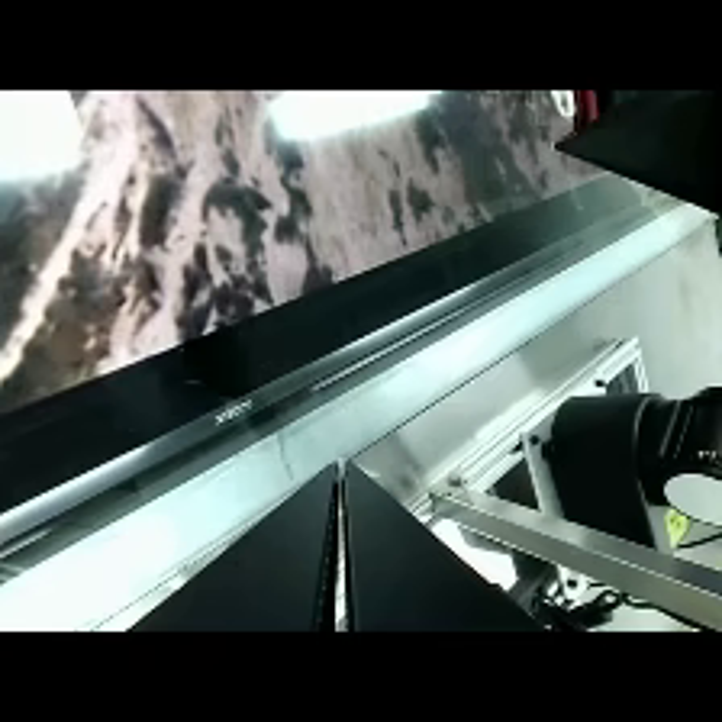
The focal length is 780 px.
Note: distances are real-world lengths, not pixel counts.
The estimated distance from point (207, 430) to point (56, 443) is 88 mm.
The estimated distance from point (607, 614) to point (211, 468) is 463 mm.
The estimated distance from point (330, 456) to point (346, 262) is 135 mm.
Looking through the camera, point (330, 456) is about 486 mm away.
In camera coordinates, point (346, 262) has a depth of 530 mm.
